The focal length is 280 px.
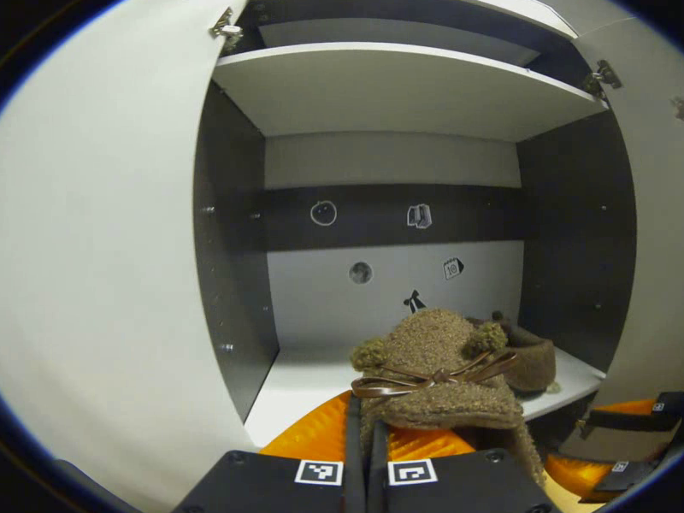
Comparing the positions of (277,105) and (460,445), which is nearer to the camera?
(460,445)

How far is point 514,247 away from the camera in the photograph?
1.507 ft

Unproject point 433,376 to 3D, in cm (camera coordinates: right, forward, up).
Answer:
(4.2, 11.3, -6.5)

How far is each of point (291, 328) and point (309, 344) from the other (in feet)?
0.16

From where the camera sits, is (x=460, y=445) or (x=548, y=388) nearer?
(x=460, y=445)

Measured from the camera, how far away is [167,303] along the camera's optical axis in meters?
0.14

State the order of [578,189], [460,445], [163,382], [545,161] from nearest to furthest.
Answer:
[460,445]
[163,382]
[578,189]
[545,161]

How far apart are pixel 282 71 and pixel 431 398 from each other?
13.40 inches

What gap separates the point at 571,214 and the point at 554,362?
0.26 m

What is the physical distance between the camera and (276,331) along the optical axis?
0.48 metres

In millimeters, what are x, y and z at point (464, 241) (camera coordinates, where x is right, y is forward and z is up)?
(222, 461, 32)

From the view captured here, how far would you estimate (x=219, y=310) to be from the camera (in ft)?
0.84

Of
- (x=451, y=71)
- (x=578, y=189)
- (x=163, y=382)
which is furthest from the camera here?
(x=578, y=189)

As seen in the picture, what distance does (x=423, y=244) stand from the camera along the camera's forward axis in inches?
18.18

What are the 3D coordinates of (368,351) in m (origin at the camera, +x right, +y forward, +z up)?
(0.013, 0.137, -0.058)

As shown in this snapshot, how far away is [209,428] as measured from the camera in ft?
0.49

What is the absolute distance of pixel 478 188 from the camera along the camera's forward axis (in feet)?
1.47

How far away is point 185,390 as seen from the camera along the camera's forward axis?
5.55 inches

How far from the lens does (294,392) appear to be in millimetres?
330

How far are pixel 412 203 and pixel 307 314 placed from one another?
288 millimetres

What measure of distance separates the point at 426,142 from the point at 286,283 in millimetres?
379

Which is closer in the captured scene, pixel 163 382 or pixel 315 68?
pixel 163 382

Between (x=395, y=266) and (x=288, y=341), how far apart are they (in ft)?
0.83
